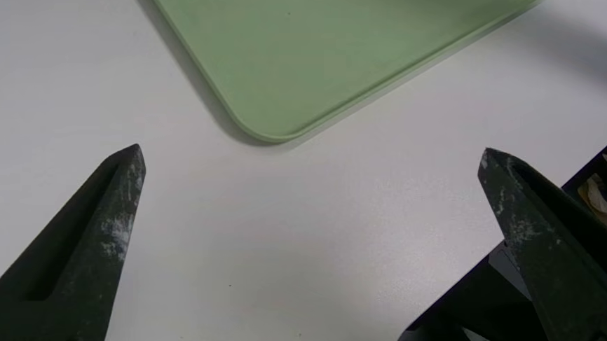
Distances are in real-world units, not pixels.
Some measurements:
measured distance the spot at <321, 276> to the spot at <349, 275>: 2 cm.
farther-by the spot at <427, 191> vs the spot at <567, 249>: 24 cm.
sensor-to-spot at <321, 276> distance: 29 cm.
